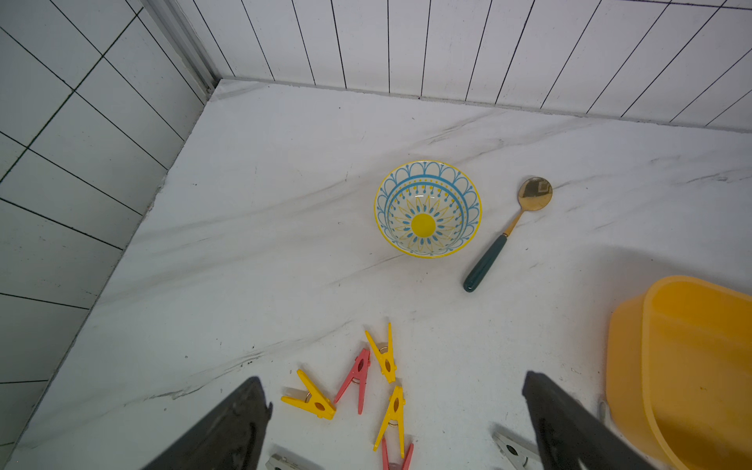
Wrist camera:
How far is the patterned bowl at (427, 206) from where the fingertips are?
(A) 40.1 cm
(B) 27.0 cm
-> (B)
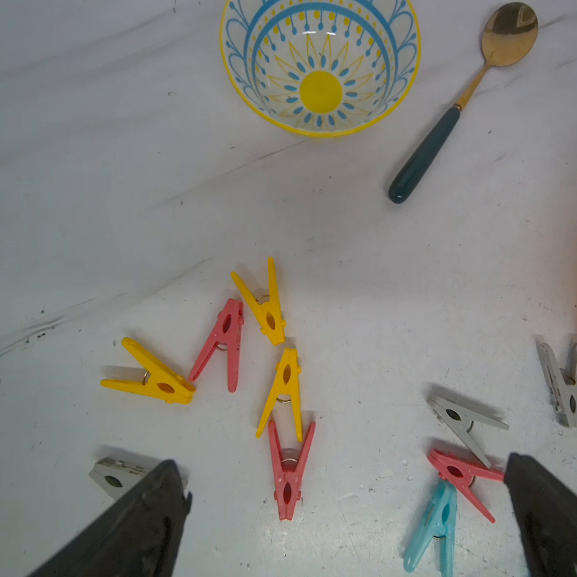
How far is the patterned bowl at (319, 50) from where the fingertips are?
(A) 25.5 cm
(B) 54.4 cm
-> (A)
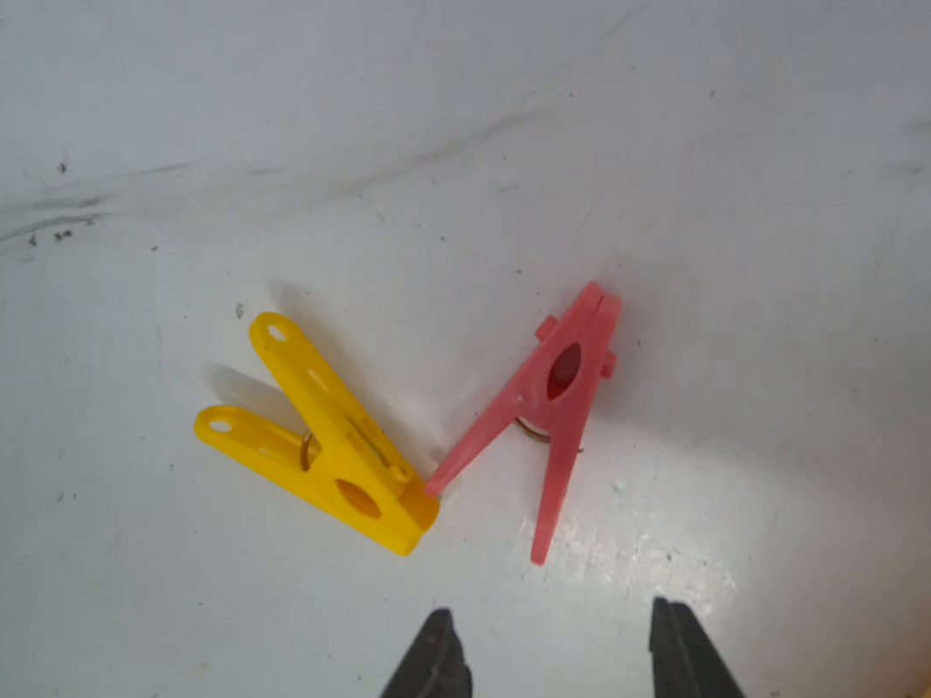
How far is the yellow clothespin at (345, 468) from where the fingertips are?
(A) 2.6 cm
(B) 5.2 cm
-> (B)
